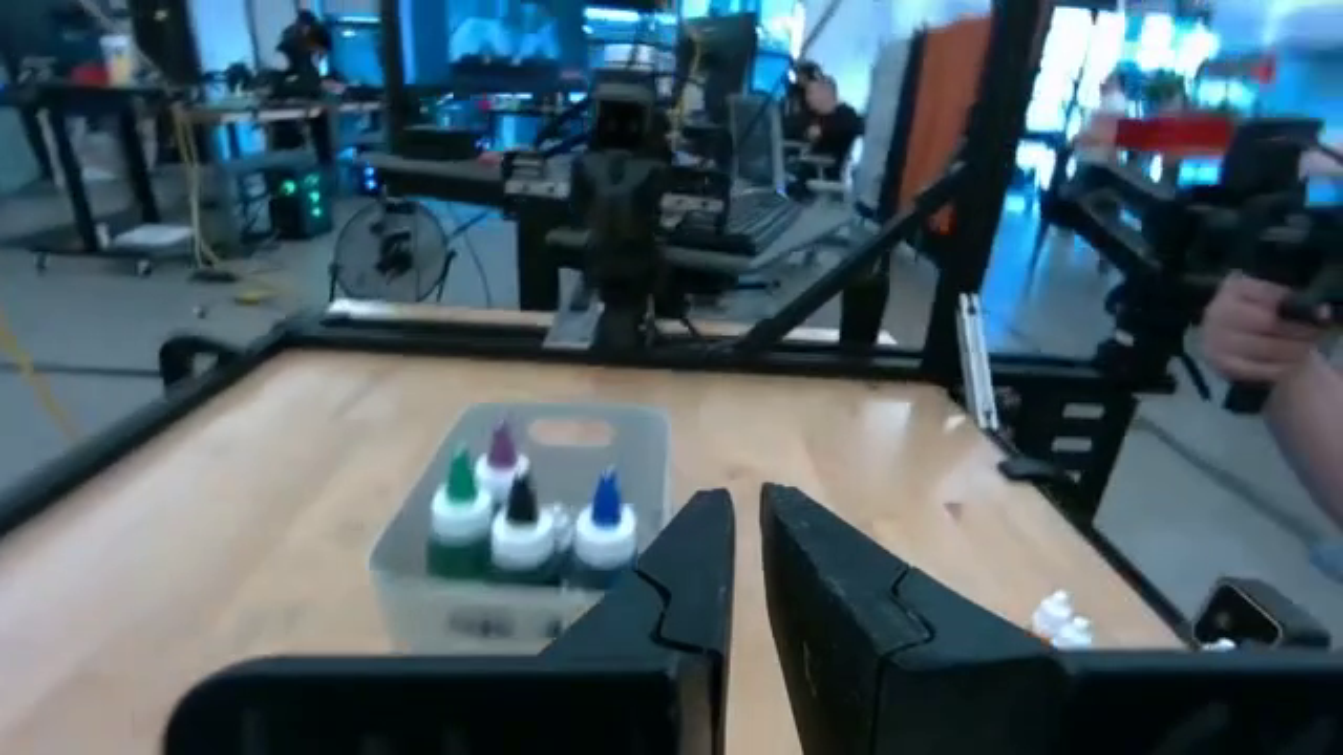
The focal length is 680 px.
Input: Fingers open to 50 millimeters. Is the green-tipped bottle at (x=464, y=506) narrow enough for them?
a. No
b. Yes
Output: b.
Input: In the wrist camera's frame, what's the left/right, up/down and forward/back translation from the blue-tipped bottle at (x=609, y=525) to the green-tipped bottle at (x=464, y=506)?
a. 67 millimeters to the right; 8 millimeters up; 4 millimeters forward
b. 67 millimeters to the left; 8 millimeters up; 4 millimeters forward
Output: b.
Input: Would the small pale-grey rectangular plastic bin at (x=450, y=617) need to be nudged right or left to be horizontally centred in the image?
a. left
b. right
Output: b.
